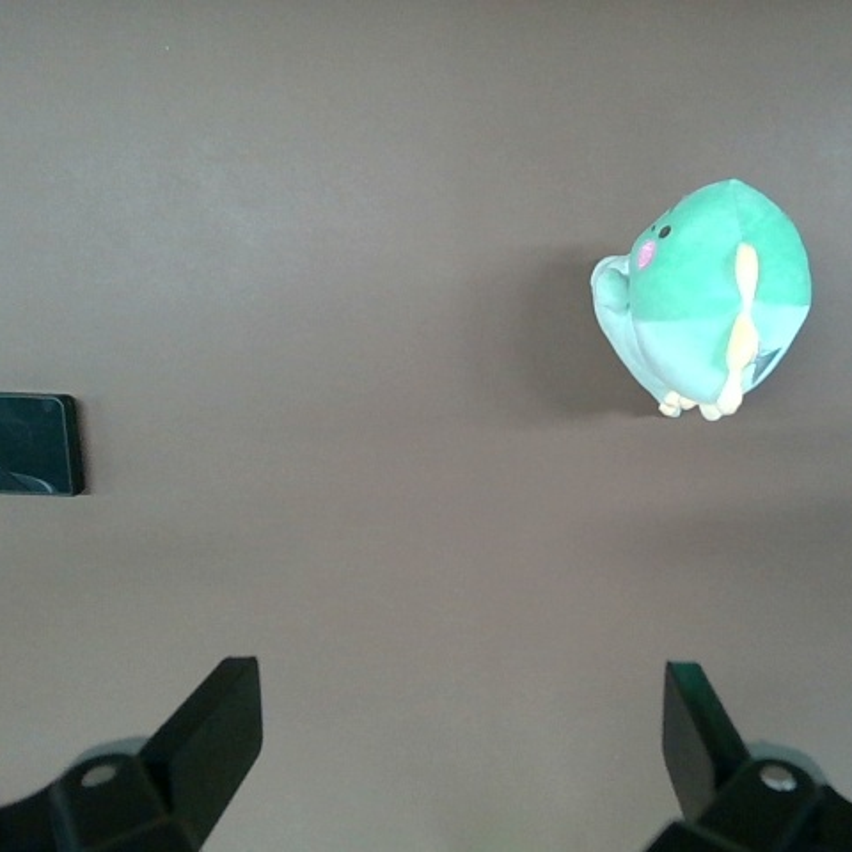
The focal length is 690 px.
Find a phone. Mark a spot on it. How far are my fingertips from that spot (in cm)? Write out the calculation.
Where the fingertips would meet: at (468, 678), depth ≈ 16.4 cm
Phone: at (31, 444), depth ≈ 55.8 cm
Ahead = object depth − fingertip depth = 55.8 − 16.4 = 39.4 cm
Right of the fingertips ≈ -38.5 cm
Down from the fingertips ≈ -4.7 cm
Total distance = √(ahead² + right² + down²) = √(39.4² + (-38.5)² + (-4.7)²) = 55.3 cm
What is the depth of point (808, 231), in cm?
53.5
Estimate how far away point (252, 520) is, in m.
0.58
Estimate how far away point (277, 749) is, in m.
0.63
